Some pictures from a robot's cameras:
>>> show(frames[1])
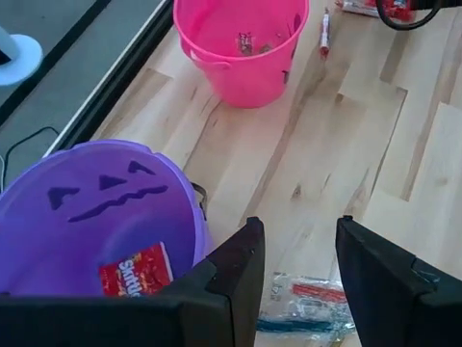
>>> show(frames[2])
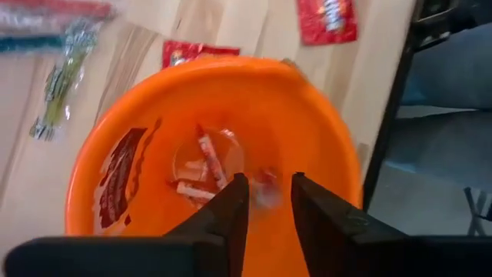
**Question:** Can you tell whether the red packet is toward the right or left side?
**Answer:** right

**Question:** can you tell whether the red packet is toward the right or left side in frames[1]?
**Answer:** left

